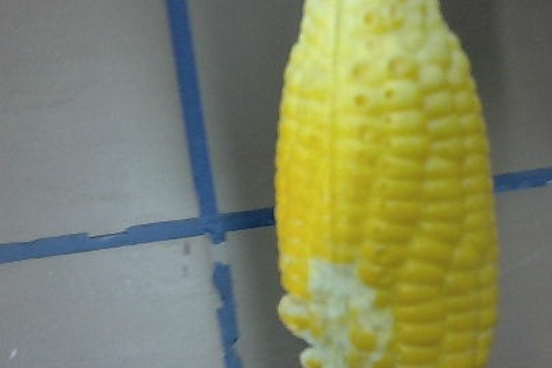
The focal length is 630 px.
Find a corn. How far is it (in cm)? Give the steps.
Pixel: (385, 189)
Edge pixels: (276, 177), (489, 177)
Size in pixels = 489 - 276 = 213 px
Physical size ≈ 4.3 cm
Distance = focal length * physical size / size in pixels = 630 * 4.3 / 213 = 12.7 cm
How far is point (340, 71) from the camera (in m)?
0.12
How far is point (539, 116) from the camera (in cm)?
34.0
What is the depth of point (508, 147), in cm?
34.3
